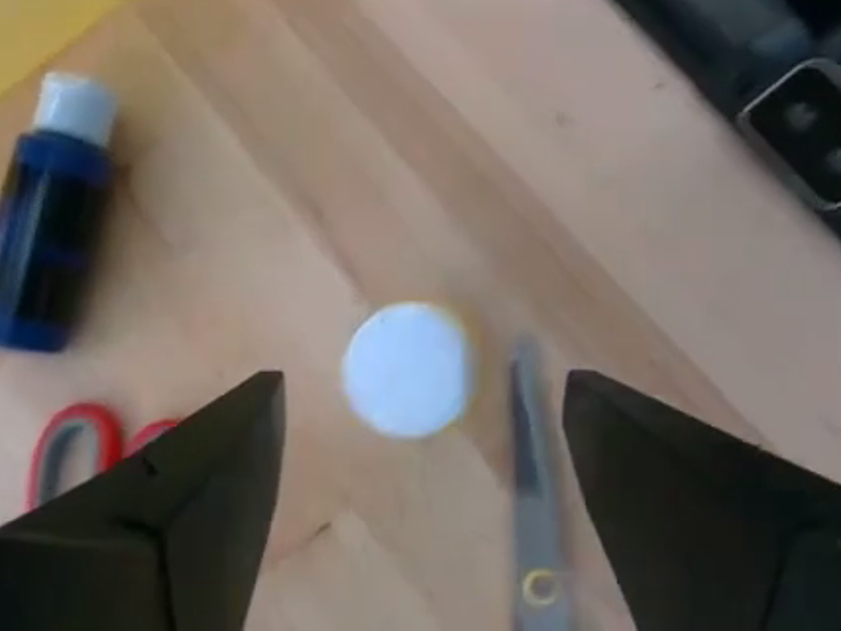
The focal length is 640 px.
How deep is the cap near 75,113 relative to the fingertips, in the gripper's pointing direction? Approx. 133 millimeters.
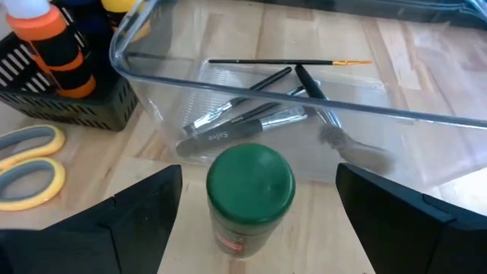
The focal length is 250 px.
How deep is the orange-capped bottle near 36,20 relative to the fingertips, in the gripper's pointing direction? Approx. 94 millimeters.
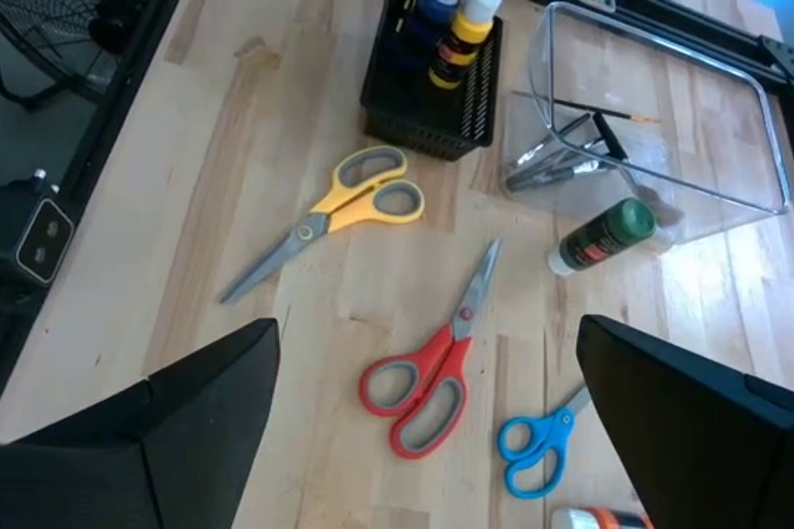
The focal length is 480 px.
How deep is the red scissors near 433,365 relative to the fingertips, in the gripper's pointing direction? Approx. 210 millimeters.
